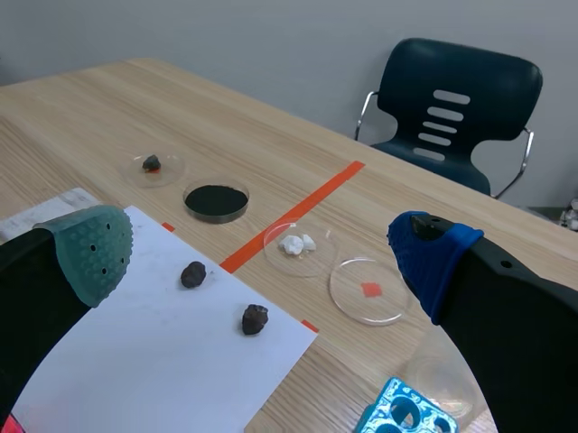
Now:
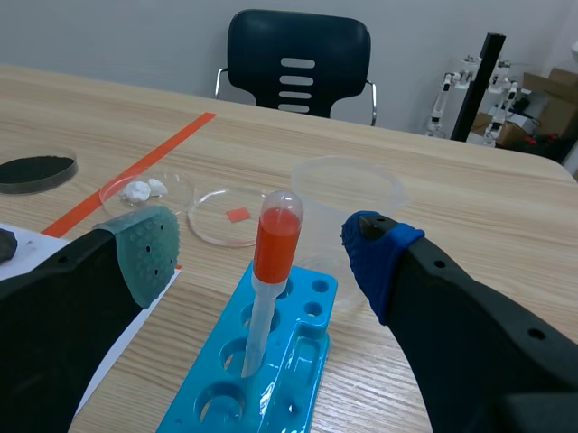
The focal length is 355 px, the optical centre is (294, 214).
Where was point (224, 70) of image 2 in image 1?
[374, 94]
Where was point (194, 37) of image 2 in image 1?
[354, 56]
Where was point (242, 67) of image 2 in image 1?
[393, 92]
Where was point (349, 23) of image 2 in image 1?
[521, 63]
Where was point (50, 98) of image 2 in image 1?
[231, 122]
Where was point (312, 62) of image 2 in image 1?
[468, 98]
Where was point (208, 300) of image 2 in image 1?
[336, 372]
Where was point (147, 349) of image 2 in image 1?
[286, 402]
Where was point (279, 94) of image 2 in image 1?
[423, 123]
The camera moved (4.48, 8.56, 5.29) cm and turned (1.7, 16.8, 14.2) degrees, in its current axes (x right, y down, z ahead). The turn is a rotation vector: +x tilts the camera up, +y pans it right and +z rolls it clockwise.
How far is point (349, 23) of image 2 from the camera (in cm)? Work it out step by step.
In image 1: (521, 63)
Lens distortion: small
With the camera's turn undone = (521, 63) rotated by (-1.7, -16.8, -14.2) degrees = (358, 58)
Shift in y = 58 − 23 = 35 px
Pixels from centre = 58 − 214 = -156 px
Depth = (focal length × move down − pixels from centre × move ahead) ÷ shift = (355 × 8.56 − (-156) × 5.29) ÷ 35 = (3038.8 − (-825.24)) ÷ 35 = 3864.04 ÷ 35 = 110.4 cm
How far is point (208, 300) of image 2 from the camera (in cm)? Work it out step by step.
In image 1: (336, 372)
Lens distortion: small
With the camera's turn undone = (336, 372) rotated by (-1.7, -16.8, -14.2) degrees = (271, 381)
Shift in y = 381 − 300 = 81 px
Pixels from centre = 381 − 214 = 167 px
Depth = (focal length × move down − pixels from centre × move ahead) ÷ shift = (355 × 8.56 − 167 × 5.29) ÷ 81 = (3038.8 − 883.43) ÷ 81 = 2155.37 ÷ 81 = 26.6 cm
